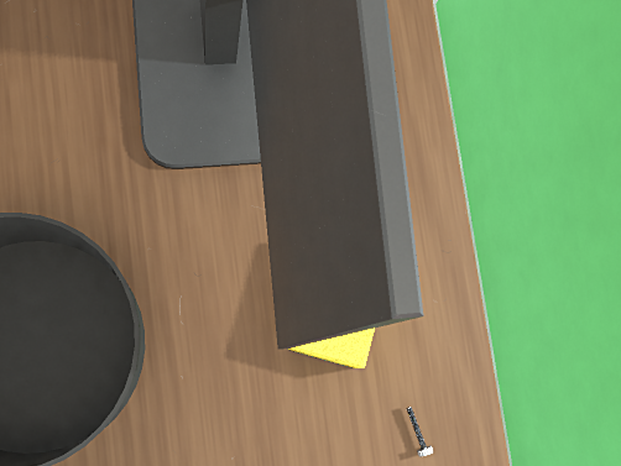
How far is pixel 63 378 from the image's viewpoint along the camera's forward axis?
628 millimetres

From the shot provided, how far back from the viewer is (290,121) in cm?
37.5

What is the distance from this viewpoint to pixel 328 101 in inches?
10.75

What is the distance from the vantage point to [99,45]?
67.7 cm

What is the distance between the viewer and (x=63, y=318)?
2.084ft

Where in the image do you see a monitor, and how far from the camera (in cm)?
(299,73), 33.3 cm

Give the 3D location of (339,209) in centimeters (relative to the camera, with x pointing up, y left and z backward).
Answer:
(0.7, -0.9, -26.8)

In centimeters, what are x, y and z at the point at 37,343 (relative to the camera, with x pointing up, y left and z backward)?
(-8.3, 20.6, -63.0)

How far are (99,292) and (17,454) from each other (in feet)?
0.430

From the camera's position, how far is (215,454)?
0.637 meters

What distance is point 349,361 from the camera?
63.1 centimetres

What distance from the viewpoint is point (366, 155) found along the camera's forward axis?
221 mm
